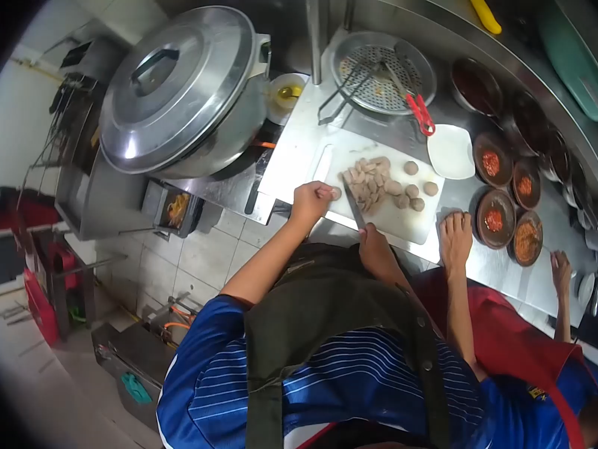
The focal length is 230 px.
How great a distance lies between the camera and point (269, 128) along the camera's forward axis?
0.767 meters

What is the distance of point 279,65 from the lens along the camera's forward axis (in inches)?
29.43

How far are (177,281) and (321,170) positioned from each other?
1.614 meters

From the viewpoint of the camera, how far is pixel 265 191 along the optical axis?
558 mm

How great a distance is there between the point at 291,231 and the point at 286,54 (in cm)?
73.4

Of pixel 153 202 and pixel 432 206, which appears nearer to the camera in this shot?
pixel 432 206

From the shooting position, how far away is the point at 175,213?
1071 millimetres

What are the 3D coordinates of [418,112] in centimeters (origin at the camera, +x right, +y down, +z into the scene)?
(25.1, -24.3, 40.2)

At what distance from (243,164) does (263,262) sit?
0.524m

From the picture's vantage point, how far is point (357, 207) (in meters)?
0.503

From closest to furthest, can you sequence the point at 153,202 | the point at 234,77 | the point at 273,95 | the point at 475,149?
the point at 234,77, the point at 475,149, the point at 273,95, the point at 153,202

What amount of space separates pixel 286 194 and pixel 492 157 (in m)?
0.593

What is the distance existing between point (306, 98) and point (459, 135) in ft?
1.382

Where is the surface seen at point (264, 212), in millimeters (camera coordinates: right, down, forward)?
(-124, -42, 814)

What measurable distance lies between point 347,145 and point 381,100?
0.493 feet

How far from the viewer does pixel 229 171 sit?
2.709ft

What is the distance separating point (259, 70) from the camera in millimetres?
403

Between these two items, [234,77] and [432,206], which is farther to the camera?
[432,206]

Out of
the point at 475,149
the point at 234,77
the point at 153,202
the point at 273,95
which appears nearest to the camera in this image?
the point at 234,77

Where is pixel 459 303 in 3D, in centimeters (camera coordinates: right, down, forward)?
(35.3, 17.7, 39.8)

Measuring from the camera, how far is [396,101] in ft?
1.552

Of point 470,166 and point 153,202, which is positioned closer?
point 470,166

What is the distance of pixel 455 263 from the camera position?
0.454 meters
